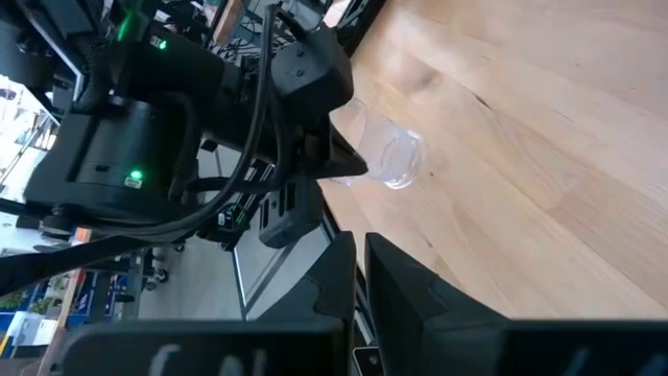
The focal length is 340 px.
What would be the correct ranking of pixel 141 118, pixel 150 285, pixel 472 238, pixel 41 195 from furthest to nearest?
pixel 150 285 → pixel 472 238 → pixel 141 118 → pixel 41 195

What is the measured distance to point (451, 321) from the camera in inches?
2.20

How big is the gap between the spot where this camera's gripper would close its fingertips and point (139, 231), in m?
0.134

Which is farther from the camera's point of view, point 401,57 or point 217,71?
point 401,57

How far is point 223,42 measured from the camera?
170.3 centimetres

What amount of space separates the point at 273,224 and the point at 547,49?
28.6 centimetres

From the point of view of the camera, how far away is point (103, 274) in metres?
3.542

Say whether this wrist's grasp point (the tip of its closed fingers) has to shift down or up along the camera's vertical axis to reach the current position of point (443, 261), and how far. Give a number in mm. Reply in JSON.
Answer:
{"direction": "down", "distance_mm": 54}

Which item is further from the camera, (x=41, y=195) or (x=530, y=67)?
(x=530, y=67)

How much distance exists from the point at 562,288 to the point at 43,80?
0.361 metres

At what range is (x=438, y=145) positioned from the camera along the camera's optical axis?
0.371m

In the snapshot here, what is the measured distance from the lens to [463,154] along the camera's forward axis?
34.2 cm

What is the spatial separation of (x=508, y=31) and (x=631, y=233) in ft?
0.730

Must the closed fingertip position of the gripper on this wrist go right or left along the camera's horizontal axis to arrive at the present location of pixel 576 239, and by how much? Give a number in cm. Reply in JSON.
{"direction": "right", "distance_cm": 16.6}

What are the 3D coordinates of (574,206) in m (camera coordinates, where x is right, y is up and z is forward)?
(0.180, -0.015, 0.250)

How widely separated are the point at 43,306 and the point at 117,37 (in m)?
3.925

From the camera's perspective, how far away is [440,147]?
368 mm

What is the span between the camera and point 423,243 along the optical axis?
1.151 feet

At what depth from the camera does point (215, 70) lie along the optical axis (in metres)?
0.216

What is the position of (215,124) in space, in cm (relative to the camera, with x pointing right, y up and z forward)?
(-7.7, 4.1, 22.3)

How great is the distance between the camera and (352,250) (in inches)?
3.56

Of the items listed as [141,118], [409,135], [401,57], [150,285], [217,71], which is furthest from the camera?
[150,285]

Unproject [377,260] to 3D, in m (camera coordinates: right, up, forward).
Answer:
(0.012, -0.019, 0.089)

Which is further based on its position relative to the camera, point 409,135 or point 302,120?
point 409,135

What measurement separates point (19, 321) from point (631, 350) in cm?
405.2

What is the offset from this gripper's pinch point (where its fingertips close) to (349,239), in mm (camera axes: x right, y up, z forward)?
(-6, 3, -10)

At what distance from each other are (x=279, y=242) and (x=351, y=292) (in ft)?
0.561
